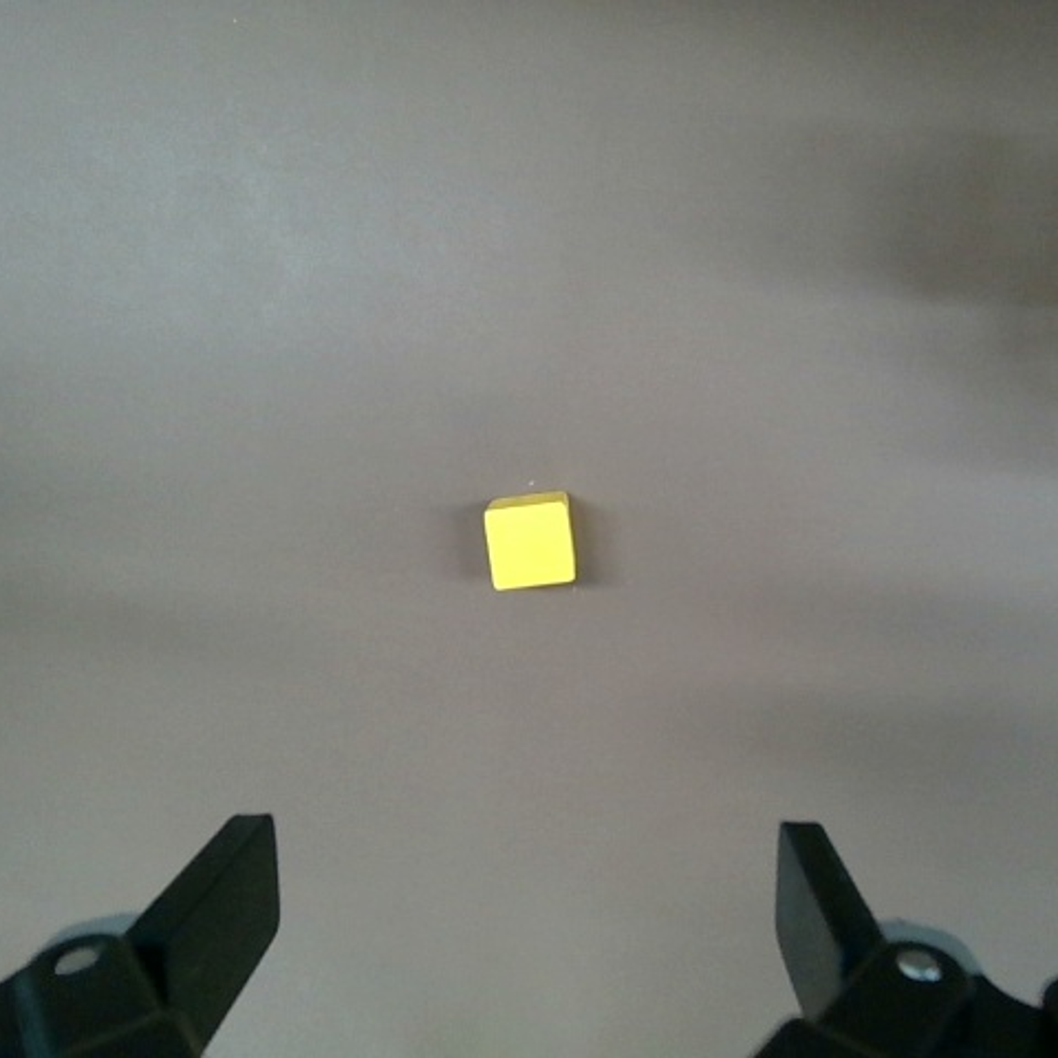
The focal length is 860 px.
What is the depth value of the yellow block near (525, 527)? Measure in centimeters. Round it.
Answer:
51
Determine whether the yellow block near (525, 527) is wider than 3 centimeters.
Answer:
Yes
